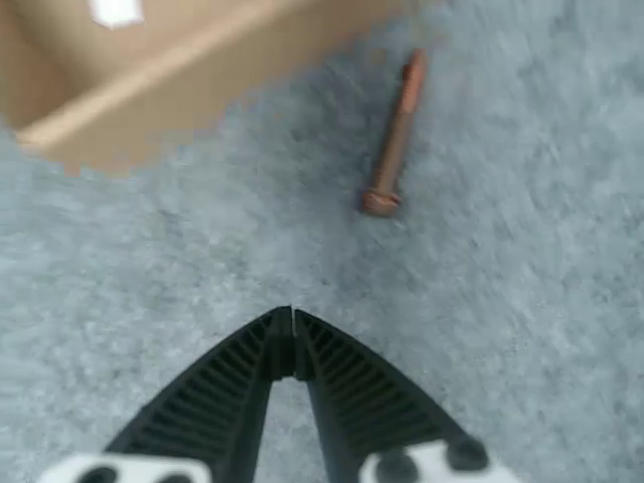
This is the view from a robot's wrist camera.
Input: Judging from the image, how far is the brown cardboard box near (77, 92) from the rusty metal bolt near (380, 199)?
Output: Between the brown cardboard box near (77, 92) and the rusty metal bolt near (380, 199), the distance is 15 cm.
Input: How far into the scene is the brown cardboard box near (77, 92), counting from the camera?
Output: The estimated depth of the brown cardboard box near (77, 92) from the camera is 21 cm.
